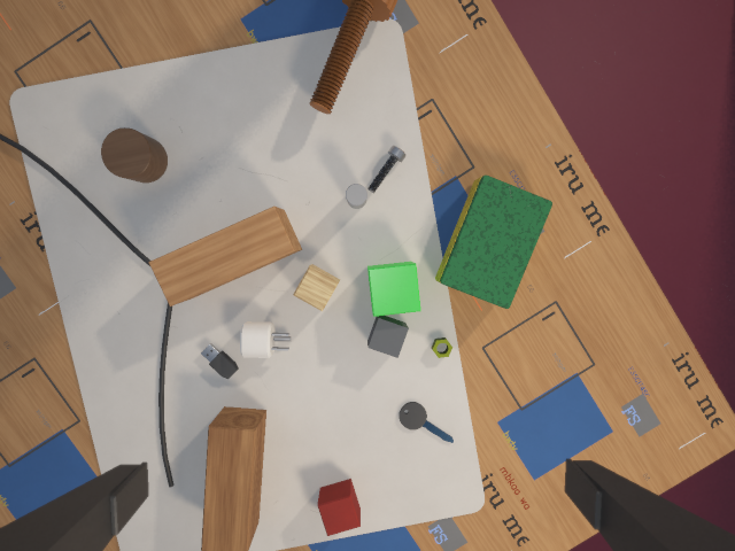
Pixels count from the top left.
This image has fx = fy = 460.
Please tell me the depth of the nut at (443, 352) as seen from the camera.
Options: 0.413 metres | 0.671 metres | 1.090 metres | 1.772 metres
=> 0.413 metres
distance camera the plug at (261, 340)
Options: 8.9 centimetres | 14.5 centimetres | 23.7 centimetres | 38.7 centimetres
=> 38.7 centimetres
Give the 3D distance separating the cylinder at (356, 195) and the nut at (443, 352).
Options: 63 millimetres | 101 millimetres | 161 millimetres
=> 161 millimetres
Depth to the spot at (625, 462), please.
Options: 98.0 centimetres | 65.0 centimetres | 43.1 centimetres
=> 43.1 centimetres
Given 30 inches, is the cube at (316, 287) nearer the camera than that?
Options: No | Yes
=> Yes
